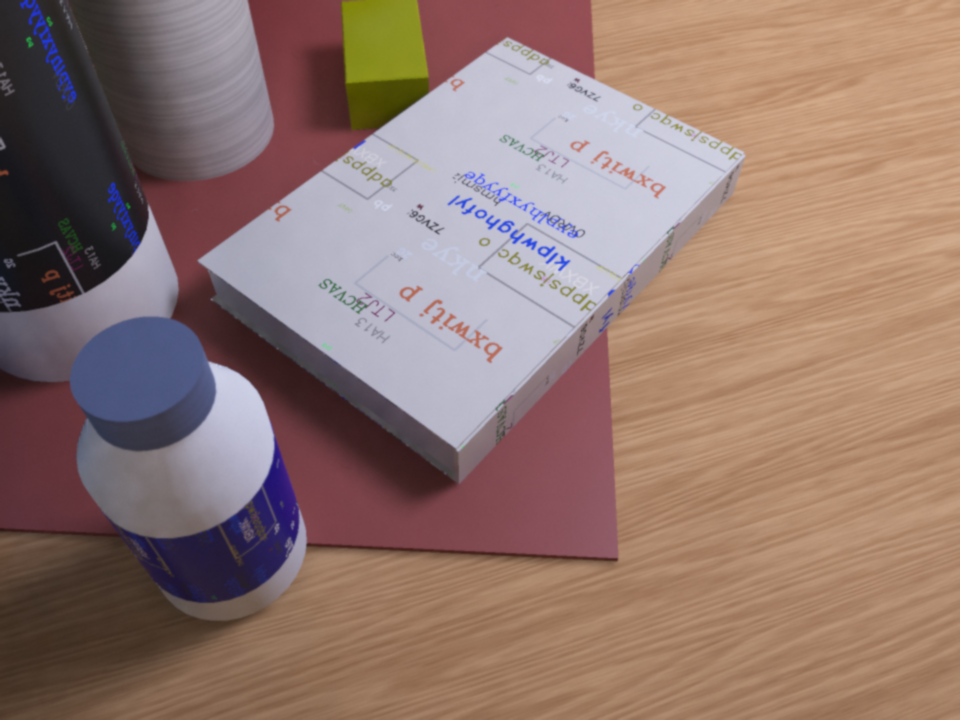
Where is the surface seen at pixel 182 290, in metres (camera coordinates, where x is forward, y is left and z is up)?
(0.347, 0.118, 0.028)

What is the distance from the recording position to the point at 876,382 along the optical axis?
32.7 cm

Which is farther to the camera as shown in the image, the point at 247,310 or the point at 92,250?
the point at 247,310

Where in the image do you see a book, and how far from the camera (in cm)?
(473, 247), 33.1 cm

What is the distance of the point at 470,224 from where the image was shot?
339 millimetres

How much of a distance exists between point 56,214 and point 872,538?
0.918ft

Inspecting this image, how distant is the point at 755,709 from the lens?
257 mm

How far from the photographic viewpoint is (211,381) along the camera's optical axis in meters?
0.210

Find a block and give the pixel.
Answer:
(382,60)

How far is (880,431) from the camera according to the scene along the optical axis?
31.5 cm

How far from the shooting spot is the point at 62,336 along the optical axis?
30.2cm

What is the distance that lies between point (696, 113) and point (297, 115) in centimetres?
19.0

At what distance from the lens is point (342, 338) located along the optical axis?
12.01 inches

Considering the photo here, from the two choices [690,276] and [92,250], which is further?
[690,276]

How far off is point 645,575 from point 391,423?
10.0cm

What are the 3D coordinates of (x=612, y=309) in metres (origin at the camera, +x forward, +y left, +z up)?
(0.331, -0.050, 0.019)

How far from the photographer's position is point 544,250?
331 mm

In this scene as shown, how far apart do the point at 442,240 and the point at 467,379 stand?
0.214 ft

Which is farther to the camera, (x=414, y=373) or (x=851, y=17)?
(x=851, y=17)
